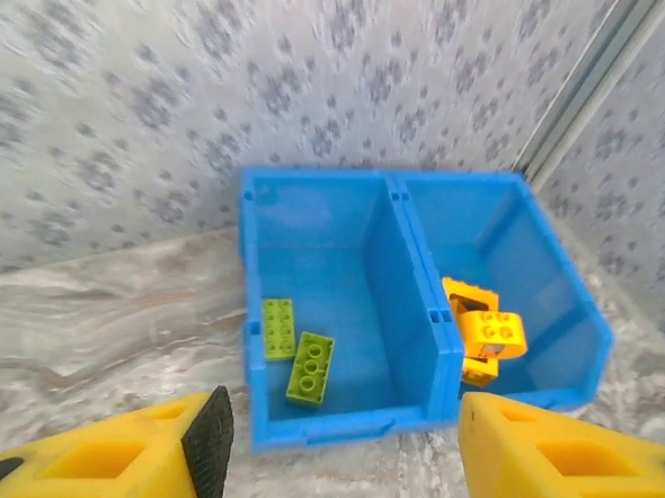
- Find the distance between the metal corner post at (602, 80) and the surface at (136, 142).
A. 40 centimeters B. 81 centimeters C. 57 centimeters D. 115 centimeters
- C.
- What depth would a depth sensor at the camera report for the metal corner post at (602, 80)?
A. 102 centimeters B. 57 centimeters
- B.
- Say how far the surface at (309, 263) is from the surface at (449, 64).
A. 57 centimeters B. 27 centimeters
- B.
